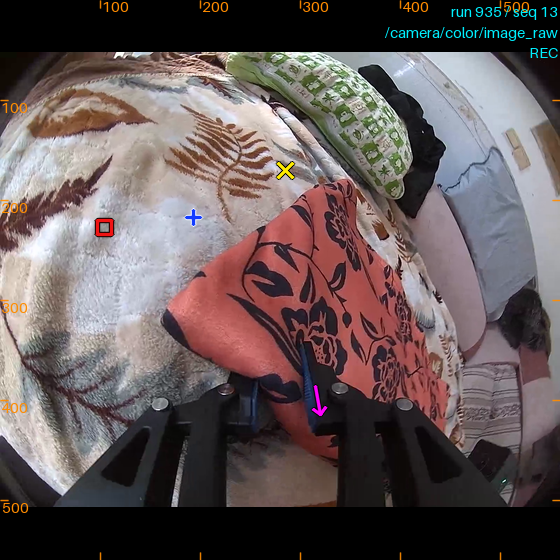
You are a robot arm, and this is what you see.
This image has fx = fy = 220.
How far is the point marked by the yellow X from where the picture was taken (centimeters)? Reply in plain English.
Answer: About 24.1 centimetres.
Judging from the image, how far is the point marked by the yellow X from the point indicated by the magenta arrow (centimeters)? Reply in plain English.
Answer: I get 26.5 centimetres.
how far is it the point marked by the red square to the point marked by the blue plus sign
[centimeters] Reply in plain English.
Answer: Somewhere around 5.8 centimetres.
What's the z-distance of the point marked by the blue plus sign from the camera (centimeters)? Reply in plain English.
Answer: The camera is 12.4 centimetres from the point marked by the blue plus sign.
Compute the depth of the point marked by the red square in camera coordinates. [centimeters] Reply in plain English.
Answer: 8.6 centimetres or so.
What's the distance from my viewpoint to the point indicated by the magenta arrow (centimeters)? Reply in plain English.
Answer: The camera is 6.9 centimetres from the point indicated by the magenta arrow.
